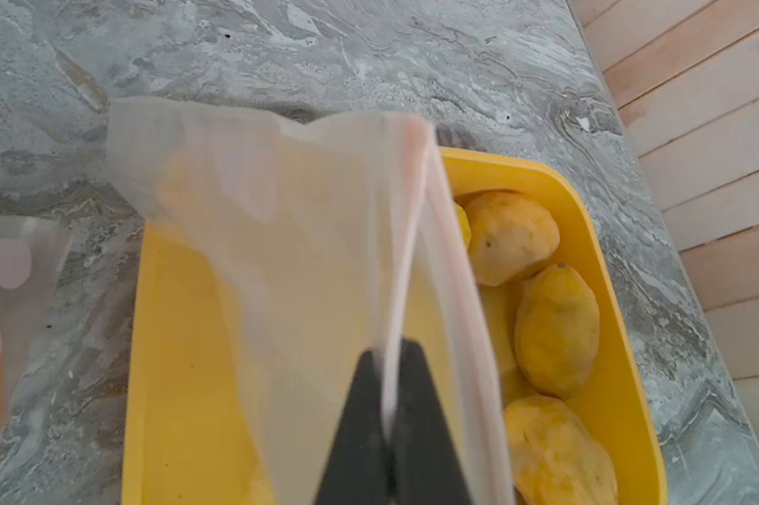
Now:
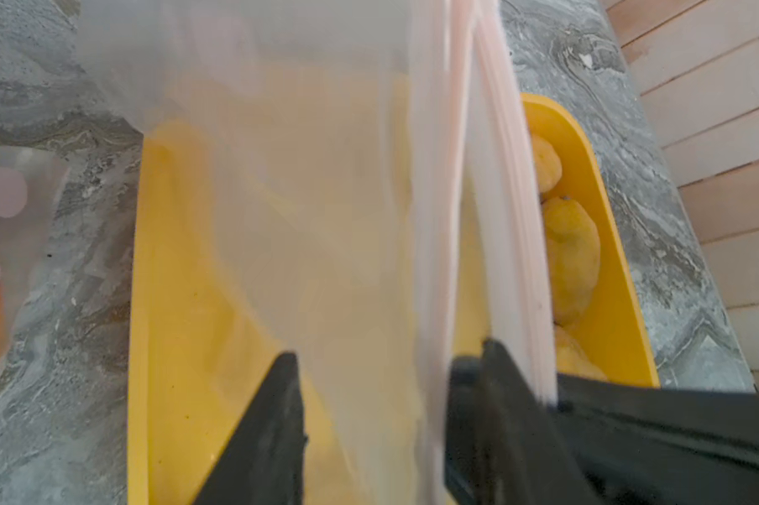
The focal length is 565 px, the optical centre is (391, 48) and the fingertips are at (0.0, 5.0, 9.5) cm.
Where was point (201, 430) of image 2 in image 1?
out of view
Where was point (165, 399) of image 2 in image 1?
[159, 480]
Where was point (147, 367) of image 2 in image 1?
[142, 449]
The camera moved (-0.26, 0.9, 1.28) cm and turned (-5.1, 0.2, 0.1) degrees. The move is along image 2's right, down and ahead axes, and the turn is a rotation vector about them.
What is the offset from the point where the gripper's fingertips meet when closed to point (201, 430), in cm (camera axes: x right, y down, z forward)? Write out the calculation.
In image 1: out of view, so can't triangulate
Estimated depth ≈ 28.5 cm
Right of the camera ≈ -9.5 cm
Down from the camera ≈ 18.1 cm
From the fingertips = (right, down, depth) − fingertips = (-9.5, 18.1, 28.5) − (0.0, 5.0, 9.5) = (-9.5, 13.1, 19.0) cm
Would the fingertips close on that exact spot? no
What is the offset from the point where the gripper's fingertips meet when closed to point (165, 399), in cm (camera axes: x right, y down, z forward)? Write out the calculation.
In image 1: (159, 480)
Lens distortion: small
Corrected for the turn = (159, 480) rotated by (5.1, -0.2, -0.1) degrees = (171, 406)
Parallax in y = 406 − 399 = 7 px, too small to triangulate
Estimated depth ≈ 27.7 cm
Right of the camera ≈ -11.0 cm
Down from the camera ≈ 16.1 cm
From the fingertips = (right, down, depth) − fingertips = (-11.0, 16.1, 27.7) − (0.0, 5.0, 9.5) = (-11.0, 11.1, 18.2) cm
Would the fingertips close on that exact spot? no
